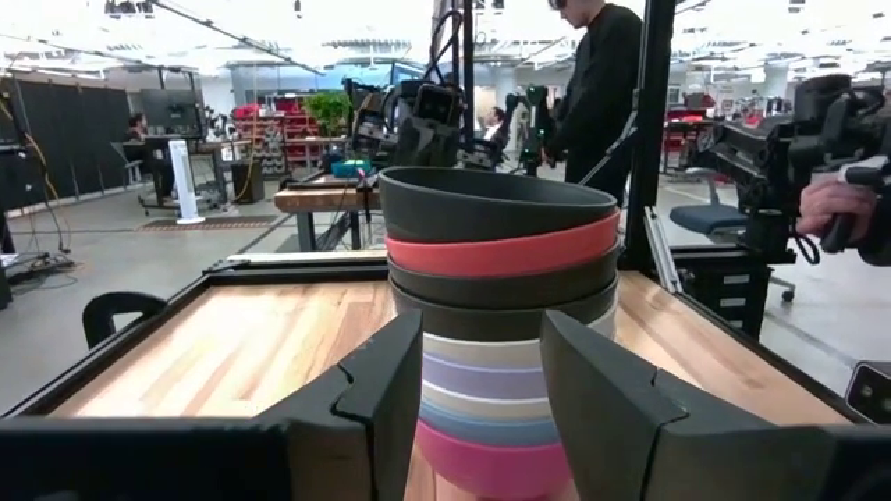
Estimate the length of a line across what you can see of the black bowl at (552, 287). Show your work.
Actual size: about 12.5 cm
Opposite edges: (403, 288), (615, 271)
Apparent size = sqrt((615 - 403)^2 + (288 - 271)^2) = 213 px
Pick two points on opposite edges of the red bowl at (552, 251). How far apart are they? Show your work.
Actual size: about 12.7 cm
Opposite edges: (395, 262), (616, 237)
Apparent size = sqrt((616 - 395)^2 + (262 - 237)^2) = 222 px
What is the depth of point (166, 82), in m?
5.49
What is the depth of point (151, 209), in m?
5.69
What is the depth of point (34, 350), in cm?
240.6
